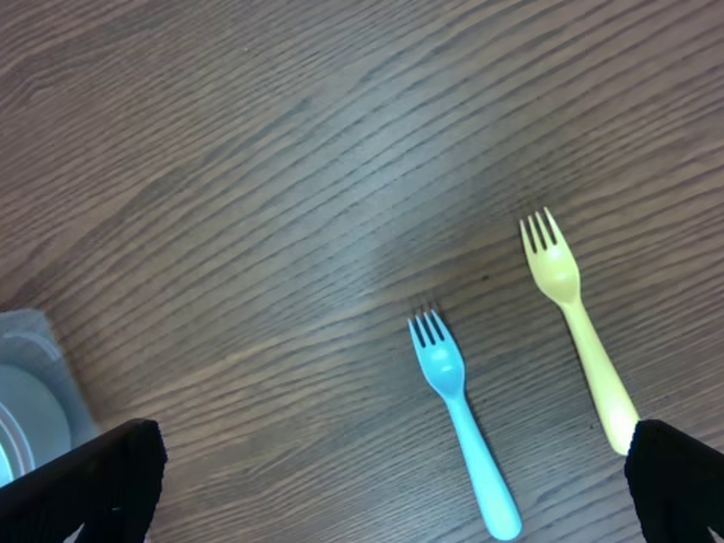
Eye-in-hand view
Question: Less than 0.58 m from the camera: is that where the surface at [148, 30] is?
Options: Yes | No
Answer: Yes

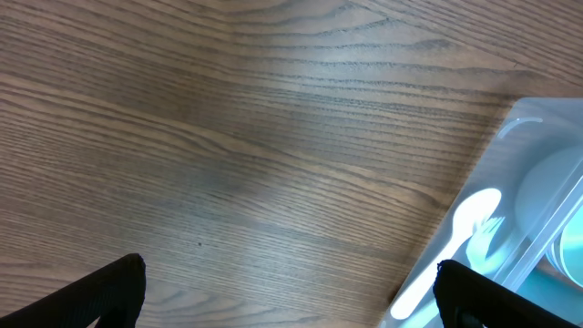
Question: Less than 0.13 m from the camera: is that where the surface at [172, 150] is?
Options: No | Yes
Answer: No

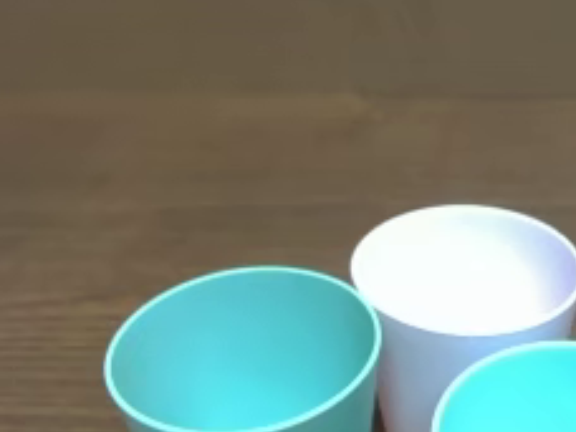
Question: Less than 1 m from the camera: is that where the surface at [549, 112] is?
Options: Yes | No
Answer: Yes

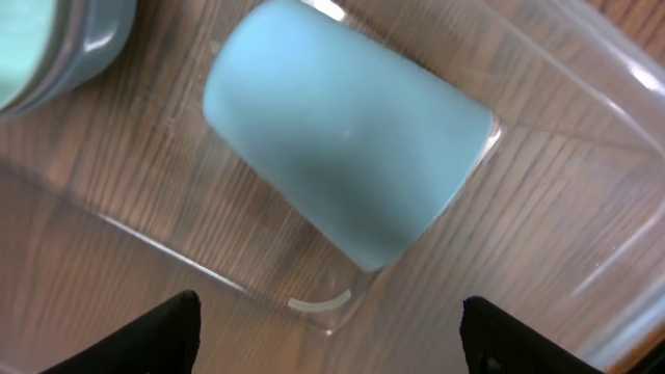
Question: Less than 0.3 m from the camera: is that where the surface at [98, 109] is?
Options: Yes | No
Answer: Yes

